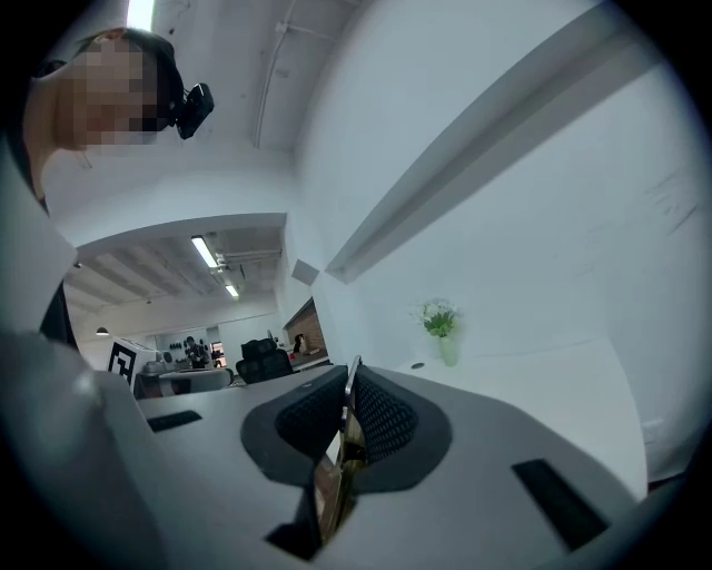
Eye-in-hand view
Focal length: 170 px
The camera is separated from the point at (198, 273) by 4.13 meters.
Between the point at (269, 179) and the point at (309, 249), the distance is 1.00 meters.
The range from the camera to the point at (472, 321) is 0.57 meters.
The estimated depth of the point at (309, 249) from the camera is 1.37 meters.
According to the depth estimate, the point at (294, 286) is 2.82 meters from the camera.
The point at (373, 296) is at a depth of 1.11 meters.
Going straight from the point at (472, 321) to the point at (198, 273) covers 6.45 meters.
